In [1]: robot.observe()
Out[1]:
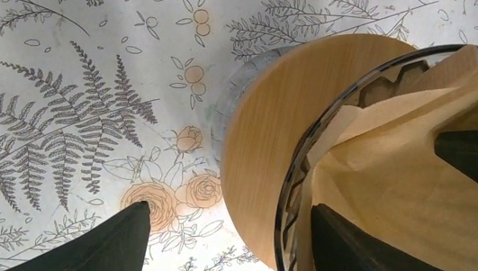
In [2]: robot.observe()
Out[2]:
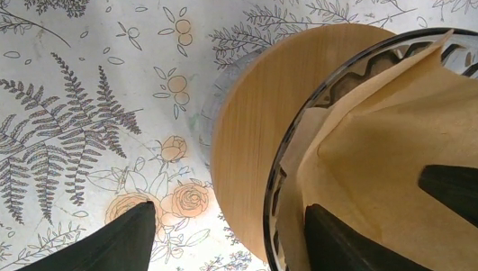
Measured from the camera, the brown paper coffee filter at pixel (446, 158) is 126 millimetres away.
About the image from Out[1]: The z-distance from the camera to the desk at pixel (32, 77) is 240 millimetres.
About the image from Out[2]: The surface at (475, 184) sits 110 millimetres from the camera.
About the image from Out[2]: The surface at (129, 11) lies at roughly 244 millimetres from the camera.
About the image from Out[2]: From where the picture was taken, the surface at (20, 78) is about 236 millimetres away.
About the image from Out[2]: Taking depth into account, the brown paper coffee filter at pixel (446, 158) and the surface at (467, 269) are 39 millimetres apart.
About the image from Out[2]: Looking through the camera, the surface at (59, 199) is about 254 millimetres away.
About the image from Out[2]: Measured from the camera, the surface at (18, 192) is 247 millimetres away.
